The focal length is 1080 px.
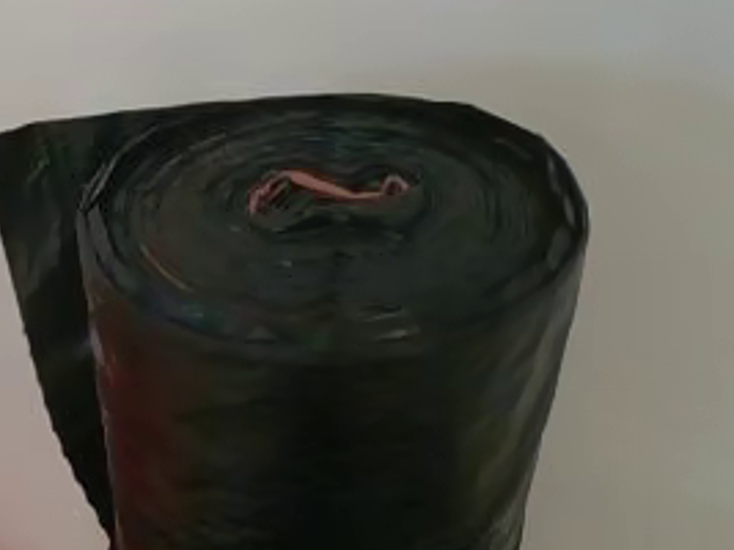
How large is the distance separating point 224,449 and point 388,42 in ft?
0.302

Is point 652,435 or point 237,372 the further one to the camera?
point 652,435

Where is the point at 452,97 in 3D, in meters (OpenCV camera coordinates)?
(0.013, -0.027, 0.169)

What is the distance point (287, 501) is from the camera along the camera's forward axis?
0.098 m

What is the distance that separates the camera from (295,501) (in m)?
0.098

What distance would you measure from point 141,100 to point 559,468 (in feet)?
0.332

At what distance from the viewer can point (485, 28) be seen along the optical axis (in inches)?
6.35

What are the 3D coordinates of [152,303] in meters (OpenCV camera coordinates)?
(-0.019, 0.002, 0.092)

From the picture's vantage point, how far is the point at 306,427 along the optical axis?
0.092 metres

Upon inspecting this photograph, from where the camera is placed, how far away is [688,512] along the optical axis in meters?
0.184

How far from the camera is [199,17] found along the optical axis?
185 millimetres

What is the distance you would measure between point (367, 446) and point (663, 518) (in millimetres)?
109

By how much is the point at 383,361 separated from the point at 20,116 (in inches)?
6.06

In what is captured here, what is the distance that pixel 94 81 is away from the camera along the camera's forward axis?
0.667 feet

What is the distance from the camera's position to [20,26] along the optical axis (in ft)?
0.676

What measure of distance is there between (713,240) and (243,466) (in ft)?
0.297

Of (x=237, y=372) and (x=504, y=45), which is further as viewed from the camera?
(x=504, y=45)

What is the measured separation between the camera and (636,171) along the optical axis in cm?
16.1

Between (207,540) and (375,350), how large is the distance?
30 millimetres

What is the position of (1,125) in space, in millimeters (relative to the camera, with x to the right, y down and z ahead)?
(-77, -32, 222)
